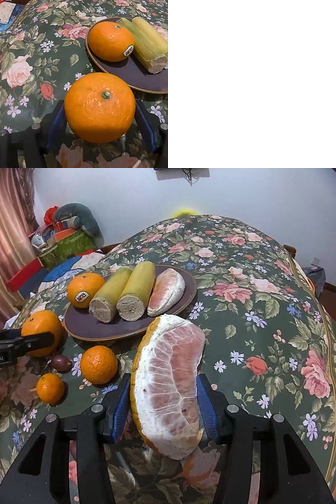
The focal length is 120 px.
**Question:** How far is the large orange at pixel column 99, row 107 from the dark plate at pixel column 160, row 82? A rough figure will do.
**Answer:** About 113 mm.

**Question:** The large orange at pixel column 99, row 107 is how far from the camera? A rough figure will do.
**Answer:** About 89 mm.

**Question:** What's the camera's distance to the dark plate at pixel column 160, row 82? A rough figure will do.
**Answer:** About 148 mm.

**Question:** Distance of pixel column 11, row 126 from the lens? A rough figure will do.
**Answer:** About 108 mm.

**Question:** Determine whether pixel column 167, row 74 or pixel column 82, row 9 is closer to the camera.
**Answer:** Pixel column 167, row 74.

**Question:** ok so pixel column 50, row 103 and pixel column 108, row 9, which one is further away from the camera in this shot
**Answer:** Pixel column 108, row 9.

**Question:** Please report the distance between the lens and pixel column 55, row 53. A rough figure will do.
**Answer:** About 168 mm.

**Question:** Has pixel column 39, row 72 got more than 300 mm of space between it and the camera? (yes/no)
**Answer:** No.

